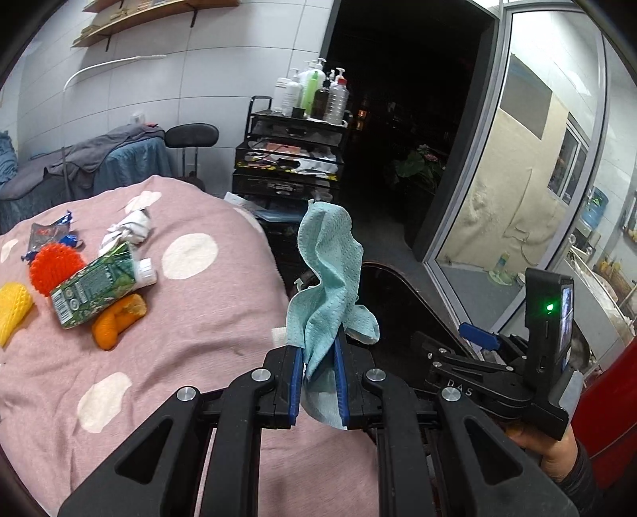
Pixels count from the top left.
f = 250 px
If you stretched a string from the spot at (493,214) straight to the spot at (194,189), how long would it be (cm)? 183.4cm
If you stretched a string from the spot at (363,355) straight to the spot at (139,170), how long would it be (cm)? 116.0cm
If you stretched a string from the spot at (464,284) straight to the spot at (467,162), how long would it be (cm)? 83.2cm
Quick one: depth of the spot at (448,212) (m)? 1.423m
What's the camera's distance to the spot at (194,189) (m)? 0.378m
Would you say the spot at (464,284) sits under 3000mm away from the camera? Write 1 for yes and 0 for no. 1
